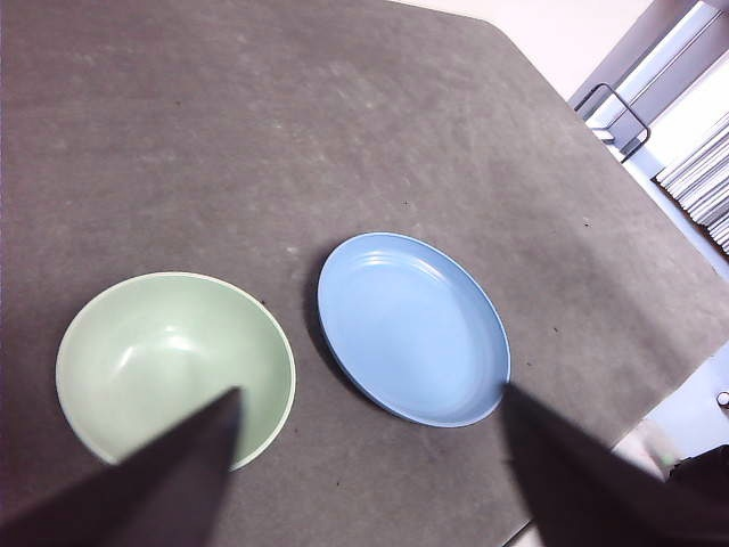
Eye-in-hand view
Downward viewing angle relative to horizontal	44°
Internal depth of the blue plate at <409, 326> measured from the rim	2.0 cm
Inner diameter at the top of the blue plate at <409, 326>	18.9 cm
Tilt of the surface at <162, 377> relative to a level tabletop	7°
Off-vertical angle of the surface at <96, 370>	37°
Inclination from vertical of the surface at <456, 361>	86°
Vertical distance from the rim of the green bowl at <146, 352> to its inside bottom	4.6 cm
